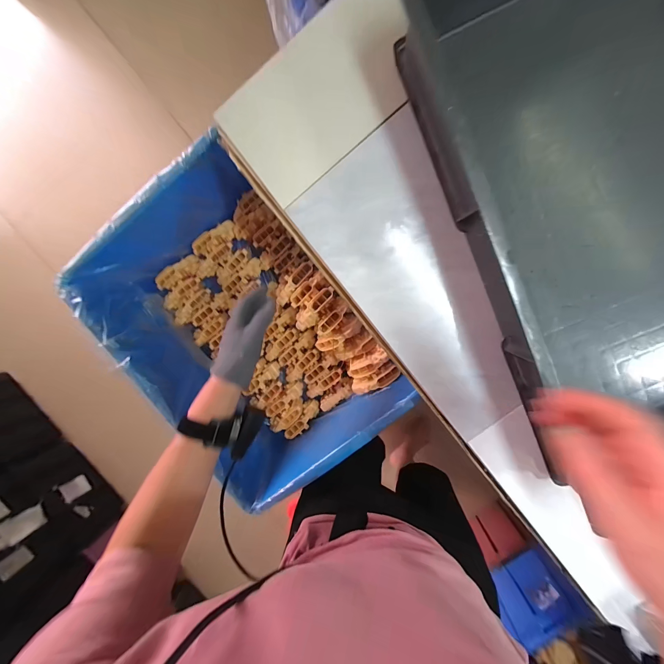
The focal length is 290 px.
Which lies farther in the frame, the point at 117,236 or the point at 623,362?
the point at 117,236

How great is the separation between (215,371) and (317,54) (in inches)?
15.37

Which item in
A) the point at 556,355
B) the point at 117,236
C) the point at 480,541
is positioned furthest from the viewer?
the point at 480,541

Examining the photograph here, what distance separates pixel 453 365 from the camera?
1.296ft

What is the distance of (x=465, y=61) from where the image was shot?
0.365 m

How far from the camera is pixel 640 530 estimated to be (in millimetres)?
177

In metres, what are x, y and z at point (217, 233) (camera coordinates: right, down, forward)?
(-0.239, -0.206, 0.604)

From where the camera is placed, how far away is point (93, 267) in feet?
1.546

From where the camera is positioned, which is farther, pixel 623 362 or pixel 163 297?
pixel 163 297

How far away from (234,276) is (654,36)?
68.7cm

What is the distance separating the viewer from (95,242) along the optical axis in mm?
458

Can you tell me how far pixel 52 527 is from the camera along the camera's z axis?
1064 mm

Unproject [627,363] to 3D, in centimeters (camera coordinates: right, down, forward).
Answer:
(39.3, 4.2, 38.5)

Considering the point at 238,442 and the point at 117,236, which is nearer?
the point at 238,442

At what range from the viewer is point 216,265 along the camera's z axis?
62.9 centimetres

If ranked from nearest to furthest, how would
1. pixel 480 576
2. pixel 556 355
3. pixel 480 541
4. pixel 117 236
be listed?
1. pixel 556 355
2. pixel 117 236
3. pixel 480 576
4. pixel 480 541

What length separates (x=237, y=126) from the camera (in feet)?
1.151

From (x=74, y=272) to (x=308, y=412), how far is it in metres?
0.490

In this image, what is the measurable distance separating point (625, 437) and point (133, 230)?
0.646m

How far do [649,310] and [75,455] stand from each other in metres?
1.700

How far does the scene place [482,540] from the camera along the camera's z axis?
108.3cm

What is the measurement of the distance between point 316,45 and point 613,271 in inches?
17.85

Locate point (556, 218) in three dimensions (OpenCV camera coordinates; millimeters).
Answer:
(282, -143, 364)
